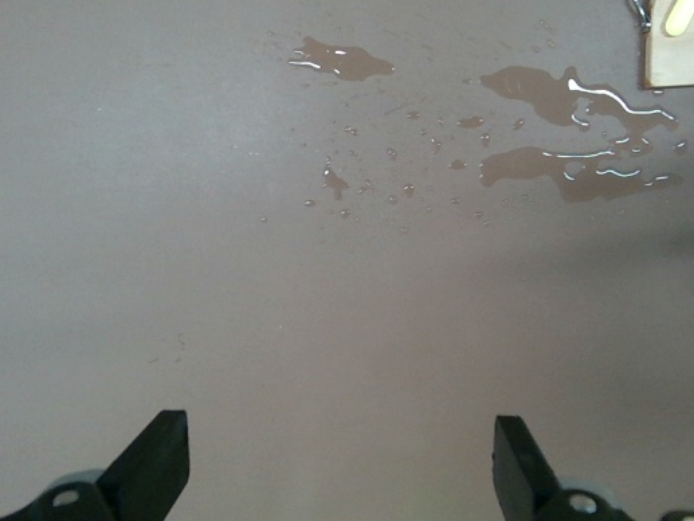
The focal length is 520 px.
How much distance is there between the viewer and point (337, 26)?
564 mm

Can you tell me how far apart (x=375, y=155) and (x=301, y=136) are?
0.09 metres

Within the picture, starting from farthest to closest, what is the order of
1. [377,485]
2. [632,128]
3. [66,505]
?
[377,485] → [632,128] → [66,505]

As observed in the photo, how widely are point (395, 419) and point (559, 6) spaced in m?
0.52

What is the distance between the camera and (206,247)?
633 mm

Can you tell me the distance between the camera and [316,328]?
64.3cm

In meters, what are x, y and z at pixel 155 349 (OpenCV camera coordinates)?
(-0.240, 0.112, 0.668)

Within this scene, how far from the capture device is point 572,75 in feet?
1.81

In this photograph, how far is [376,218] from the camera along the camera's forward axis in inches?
23.90

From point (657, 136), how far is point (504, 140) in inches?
6.73

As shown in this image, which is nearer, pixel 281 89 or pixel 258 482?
pixel 281 89

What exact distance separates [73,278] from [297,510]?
1.360ft

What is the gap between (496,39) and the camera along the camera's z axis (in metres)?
0.55

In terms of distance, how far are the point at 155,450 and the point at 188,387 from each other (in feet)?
1.89

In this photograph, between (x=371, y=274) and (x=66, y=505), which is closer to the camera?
(x=66, y=505)

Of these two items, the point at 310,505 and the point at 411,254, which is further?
the point at 310,505

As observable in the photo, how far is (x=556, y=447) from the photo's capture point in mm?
650

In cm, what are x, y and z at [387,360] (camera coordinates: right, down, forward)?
(5.0, 12.3, 64.5)

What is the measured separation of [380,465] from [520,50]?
0.53 metres

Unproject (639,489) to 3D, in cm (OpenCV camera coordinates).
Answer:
(37.6, 29.4, 65.2)

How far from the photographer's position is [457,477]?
0.67m

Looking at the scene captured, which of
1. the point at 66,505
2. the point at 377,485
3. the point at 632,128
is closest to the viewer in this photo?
the point at 66,505

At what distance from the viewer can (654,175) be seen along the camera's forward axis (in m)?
0.57
